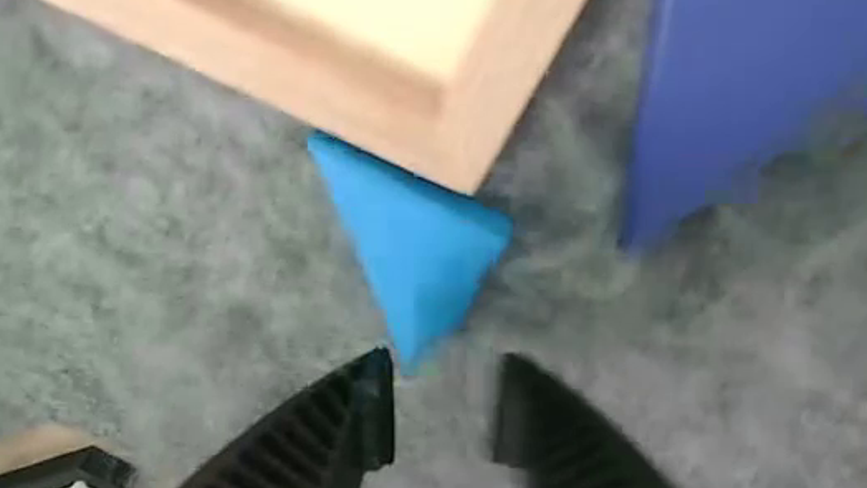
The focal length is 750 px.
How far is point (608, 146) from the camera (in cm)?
11.9
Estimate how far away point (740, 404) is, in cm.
14.5
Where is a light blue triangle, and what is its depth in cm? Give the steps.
Pixel: (416, 248)
Endpoints: (356, 254), (479, 201)
Apparent span = sqrt((479 - 356)^2 + (254 - 201)^2) = 134 px
Real span ≈ 2.3 cm
Distance = focal length * real span / apparent span = 750 * 2.3 / 134 = 12.9 cm
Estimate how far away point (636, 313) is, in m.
0.136
